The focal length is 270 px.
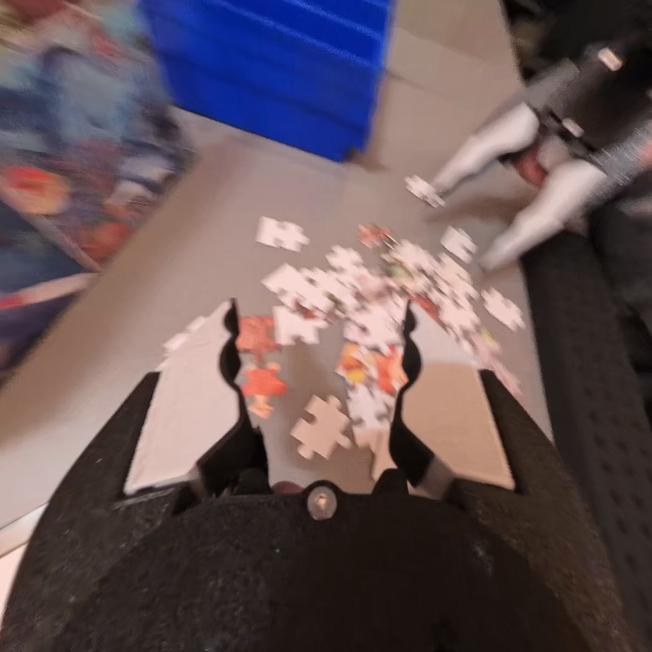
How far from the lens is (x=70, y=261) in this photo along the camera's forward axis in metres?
0.19

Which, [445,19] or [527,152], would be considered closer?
[527,152]

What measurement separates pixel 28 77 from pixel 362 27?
384mm

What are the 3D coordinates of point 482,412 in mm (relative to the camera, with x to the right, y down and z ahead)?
(42, 23, 74)

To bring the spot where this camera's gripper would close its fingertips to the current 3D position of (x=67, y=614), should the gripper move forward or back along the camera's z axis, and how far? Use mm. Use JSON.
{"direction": "back", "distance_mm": 111}

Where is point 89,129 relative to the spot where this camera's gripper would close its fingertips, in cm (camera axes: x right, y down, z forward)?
(-15.7, -11.6, 2.9)

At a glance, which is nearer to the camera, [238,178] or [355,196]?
[238,178]

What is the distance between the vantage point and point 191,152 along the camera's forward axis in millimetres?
271

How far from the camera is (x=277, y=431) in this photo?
7.87 inches

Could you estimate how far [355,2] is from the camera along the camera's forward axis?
1.097 feet

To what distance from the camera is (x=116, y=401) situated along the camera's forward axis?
0.605 ft

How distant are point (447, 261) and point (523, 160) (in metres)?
0.11

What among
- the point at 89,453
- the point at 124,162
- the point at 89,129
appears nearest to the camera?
the point at 89,453

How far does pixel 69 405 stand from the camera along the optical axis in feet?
0.58

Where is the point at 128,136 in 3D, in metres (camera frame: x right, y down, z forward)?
(-0.150, -0.144, 0.208)

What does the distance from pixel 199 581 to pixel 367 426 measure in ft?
0.61

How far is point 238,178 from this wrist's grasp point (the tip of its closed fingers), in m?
0.21

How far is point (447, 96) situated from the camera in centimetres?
44.2

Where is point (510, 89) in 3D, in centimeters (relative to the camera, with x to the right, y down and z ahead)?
(34.0, -43.6, 50.4)

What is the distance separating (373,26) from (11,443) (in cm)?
55.2

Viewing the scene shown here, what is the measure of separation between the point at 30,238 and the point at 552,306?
44.1 cm

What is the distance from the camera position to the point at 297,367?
0.724ft

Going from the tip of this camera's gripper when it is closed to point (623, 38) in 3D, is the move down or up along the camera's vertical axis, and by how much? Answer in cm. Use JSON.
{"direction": "up", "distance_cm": 18.9}

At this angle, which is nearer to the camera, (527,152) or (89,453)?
(89,453)

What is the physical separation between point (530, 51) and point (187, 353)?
53.96 inches

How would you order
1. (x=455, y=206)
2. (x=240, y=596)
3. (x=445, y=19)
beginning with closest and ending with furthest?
(x=240, y=596) < (x=455, y=206) < (x=445, y=19)

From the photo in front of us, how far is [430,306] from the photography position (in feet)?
0.90
